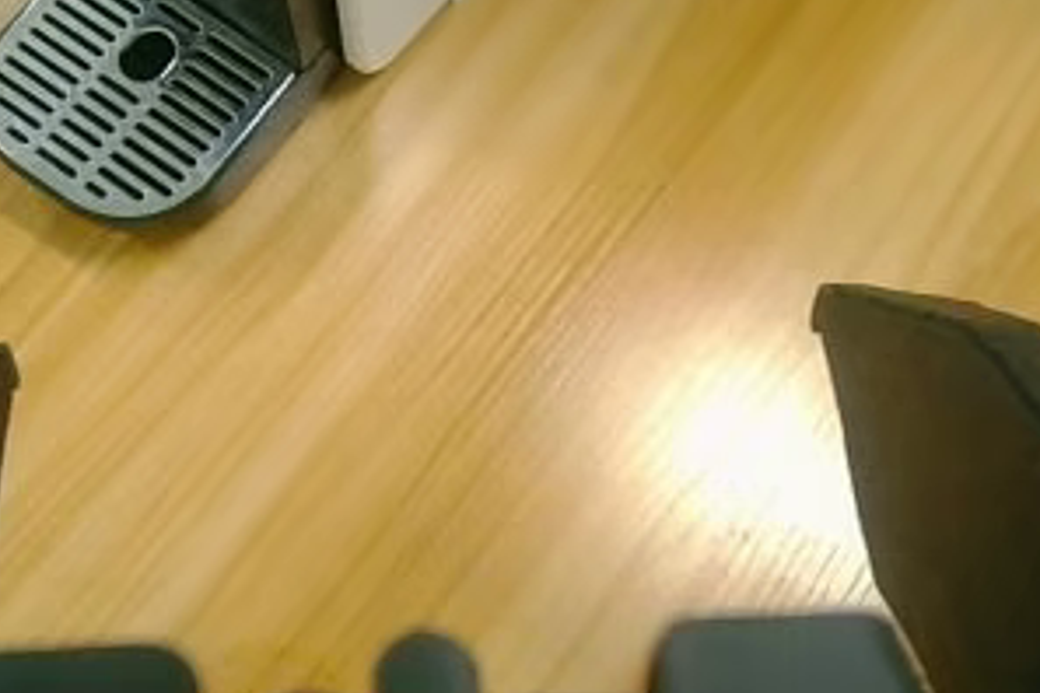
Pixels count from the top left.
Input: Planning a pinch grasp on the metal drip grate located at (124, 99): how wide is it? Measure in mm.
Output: 83 mm
